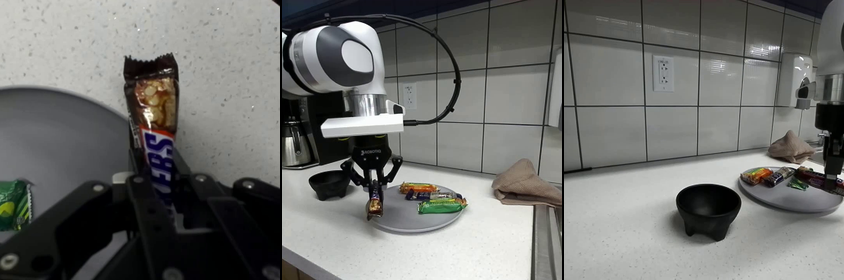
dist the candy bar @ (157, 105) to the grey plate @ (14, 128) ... 13 centimetres
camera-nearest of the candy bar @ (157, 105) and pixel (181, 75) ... the candy bar @ (157, 105)
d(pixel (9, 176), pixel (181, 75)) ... 17 centimetres
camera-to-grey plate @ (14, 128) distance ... 23 centimetres
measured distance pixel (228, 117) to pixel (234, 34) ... 6 centimetres
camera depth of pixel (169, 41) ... 22 centimetres
